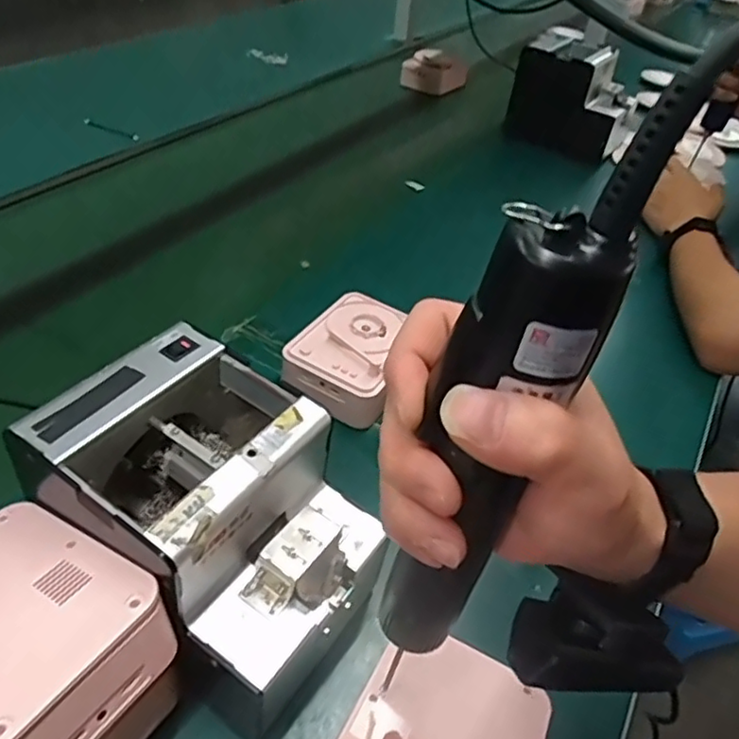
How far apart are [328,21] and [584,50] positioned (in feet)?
2.155

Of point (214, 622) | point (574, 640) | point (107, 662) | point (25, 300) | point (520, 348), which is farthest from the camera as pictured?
point (25, 300)

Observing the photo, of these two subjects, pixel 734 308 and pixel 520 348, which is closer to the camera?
pixel 520 348

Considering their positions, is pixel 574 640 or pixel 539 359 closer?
pixel 539 359

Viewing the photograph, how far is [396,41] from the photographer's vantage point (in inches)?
58.93

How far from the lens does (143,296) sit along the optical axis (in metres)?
0.814

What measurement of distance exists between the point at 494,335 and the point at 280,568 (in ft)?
0.704

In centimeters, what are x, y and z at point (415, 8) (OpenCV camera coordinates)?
(10.4, -82.3, 144.2)

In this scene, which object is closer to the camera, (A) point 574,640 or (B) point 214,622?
(A) point 574,640

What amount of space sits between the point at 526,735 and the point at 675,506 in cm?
17.9

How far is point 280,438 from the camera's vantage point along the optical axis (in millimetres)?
348

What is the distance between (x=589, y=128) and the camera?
3.308ft

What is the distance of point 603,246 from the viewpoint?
167 millimetres

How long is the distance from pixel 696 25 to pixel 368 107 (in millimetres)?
1593

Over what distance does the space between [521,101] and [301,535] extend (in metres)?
0.880

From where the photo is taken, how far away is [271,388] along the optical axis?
38.4 centimetres

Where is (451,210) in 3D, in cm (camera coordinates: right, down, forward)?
(14.0, -27.3, 108.8)

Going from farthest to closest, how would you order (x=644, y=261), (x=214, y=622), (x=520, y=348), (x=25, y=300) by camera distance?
(x=644, y=261) > (x=25, y=300) > (x=214, y=622) > (x=520, y=348)

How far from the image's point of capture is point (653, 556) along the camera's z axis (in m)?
0.243

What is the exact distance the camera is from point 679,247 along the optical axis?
2.607 ft

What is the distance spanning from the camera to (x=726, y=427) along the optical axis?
87.6 centimetres

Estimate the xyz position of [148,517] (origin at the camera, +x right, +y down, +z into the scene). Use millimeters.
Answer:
(-144, 96, 412)

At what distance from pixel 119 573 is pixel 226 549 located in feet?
0.216
